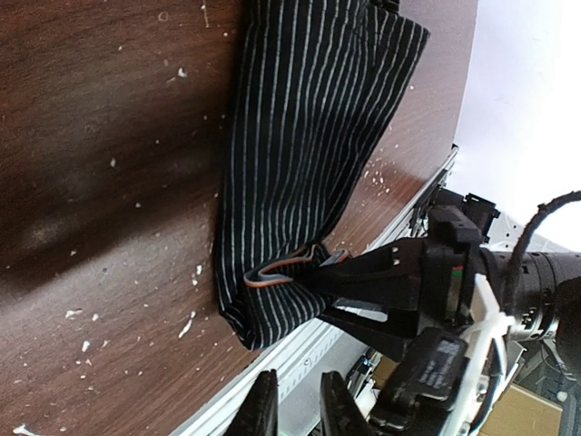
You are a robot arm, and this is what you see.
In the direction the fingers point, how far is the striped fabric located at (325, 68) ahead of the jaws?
Roughly 3.3 in.
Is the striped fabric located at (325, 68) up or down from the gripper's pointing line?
Up.
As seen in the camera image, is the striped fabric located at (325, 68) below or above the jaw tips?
Above.
